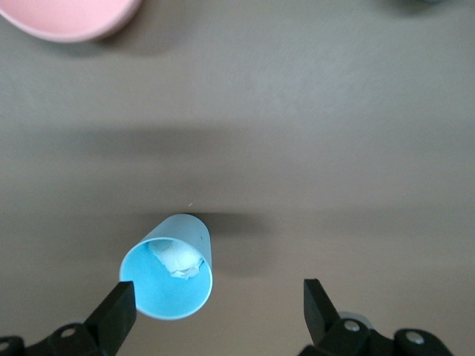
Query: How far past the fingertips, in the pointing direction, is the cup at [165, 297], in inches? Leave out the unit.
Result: 3.9
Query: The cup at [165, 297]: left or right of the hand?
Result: left
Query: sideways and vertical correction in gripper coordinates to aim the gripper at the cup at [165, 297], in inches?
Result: left: 2.2; down: 2.5
